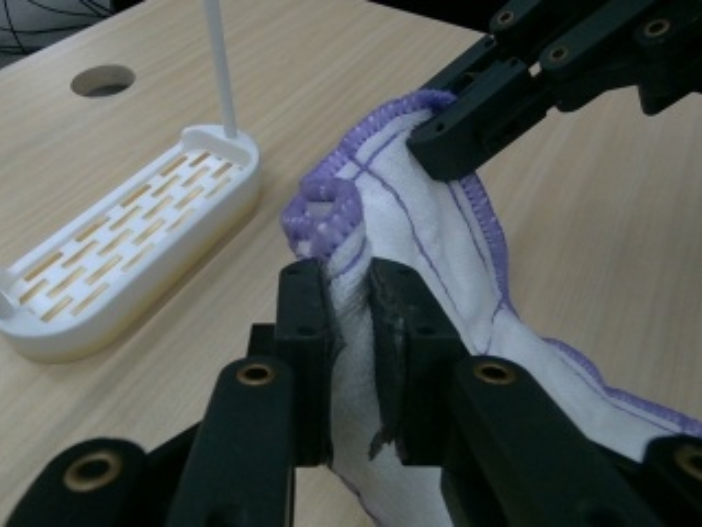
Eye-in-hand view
What's the range from the camera to point (573,275) (centimeters)? Round it. Digits only.
27

Point (150,198) is how far from the camera (centimeters)? Round it. Digits only.
26

I need to know: is point (525,53) nearer the camera than point (119,181) is? Yes or no?
yes

ok so point (698,66) and point (172,53), which one is further away from the camera in this shot
point (172,53)

distance camera point (185,91)
I need it in centimeters. Round it. Digits only.
36

Q: distance between point (573,275) and point (172,53) (centimeters)? Round it. Digits only.
35

Could you tell me how far apart point (185,91) and point (525,53) really are (centimeters)? Round it. Digits only.
28

